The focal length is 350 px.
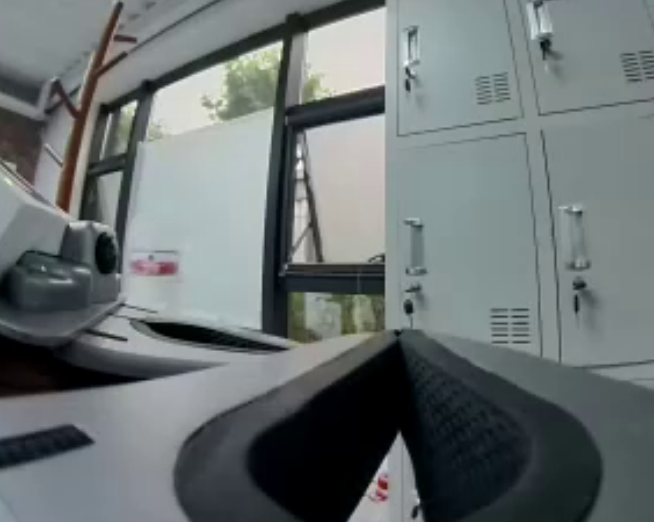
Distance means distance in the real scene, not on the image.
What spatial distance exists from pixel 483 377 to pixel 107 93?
4.19m

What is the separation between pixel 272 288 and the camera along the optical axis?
177.7cm

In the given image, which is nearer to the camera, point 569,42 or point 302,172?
point 569,42

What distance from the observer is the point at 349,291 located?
1.60 meters

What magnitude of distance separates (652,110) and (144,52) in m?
3.17

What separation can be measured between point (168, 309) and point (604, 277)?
1.49m

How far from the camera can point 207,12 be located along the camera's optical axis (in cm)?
192.4

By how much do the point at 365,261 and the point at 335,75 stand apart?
1.01m

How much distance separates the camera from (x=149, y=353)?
0.385ft

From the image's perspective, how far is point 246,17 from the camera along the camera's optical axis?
6.237 feet

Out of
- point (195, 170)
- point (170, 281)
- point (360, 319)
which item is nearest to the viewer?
point (170, 281)

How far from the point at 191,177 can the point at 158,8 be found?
1.30 m

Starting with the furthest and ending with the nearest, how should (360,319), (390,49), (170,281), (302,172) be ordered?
(302,172) > (360,319) > (170,281) > (390,49)

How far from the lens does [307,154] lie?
71.46 inches

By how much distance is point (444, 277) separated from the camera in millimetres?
634

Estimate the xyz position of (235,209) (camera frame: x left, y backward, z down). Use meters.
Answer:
(0.537, -2.054, -0.281)

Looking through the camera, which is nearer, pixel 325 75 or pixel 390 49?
pixel 390 49

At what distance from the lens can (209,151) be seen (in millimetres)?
2241

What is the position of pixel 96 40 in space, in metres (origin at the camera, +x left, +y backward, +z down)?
(2.196, -2.560, -1.791)

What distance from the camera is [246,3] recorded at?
175.8cm

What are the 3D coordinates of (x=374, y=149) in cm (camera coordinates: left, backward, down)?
(-21.7, -158.6, -52.1)

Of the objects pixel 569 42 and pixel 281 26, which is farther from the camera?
pixel 281 26

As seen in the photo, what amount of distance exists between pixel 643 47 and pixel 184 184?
2.55m
